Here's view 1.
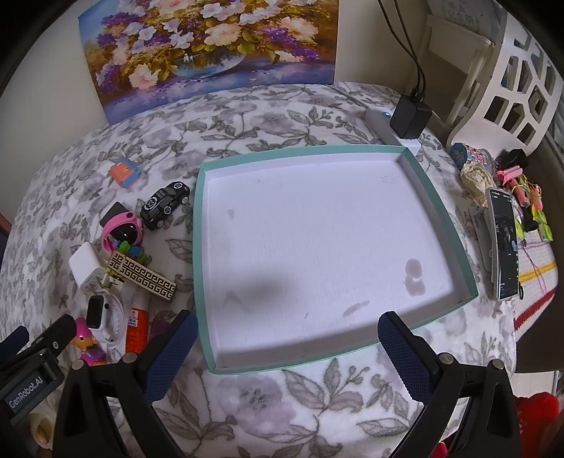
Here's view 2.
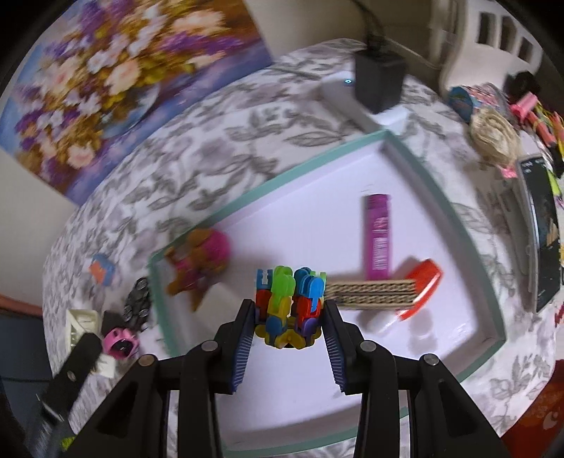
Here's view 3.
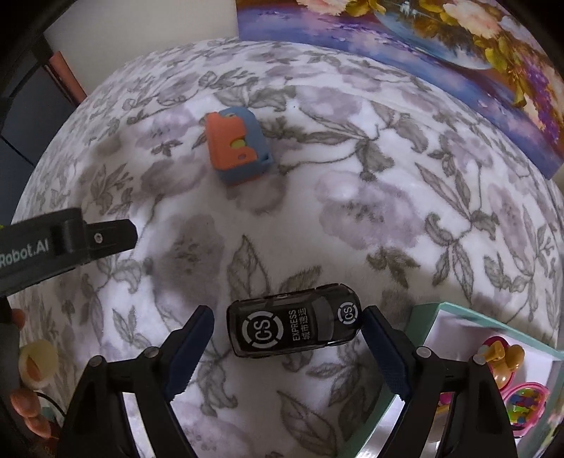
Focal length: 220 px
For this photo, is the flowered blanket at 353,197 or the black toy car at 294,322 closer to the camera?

the black toy car

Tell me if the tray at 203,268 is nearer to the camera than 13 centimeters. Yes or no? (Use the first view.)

no

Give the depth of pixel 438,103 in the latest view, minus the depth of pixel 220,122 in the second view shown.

-10.6 centimeters

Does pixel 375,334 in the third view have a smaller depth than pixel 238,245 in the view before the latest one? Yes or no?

yes

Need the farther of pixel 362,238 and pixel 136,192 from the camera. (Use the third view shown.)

pixel 136,192

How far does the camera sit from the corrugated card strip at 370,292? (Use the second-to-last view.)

~14.6 centimeters

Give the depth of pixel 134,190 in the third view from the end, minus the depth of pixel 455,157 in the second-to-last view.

9.0 centimeters

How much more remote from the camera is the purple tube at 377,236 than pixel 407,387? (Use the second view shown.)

~10.9 centimeters

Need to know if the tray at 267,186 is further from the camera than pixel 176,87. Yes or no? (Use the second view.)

no

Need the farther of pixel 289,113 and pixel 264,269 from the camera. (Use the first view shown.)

pixel 289,113

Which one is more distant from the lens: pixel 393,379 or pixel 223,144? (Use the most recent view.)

pixel 223,144

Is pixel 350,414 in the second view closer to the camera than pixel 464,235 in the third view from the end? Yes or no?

yes

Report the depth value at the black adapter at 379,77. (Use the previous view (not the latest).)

~13.4 centimeters

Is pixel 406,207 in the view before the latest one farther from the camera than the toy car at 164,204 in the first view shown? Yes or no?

no

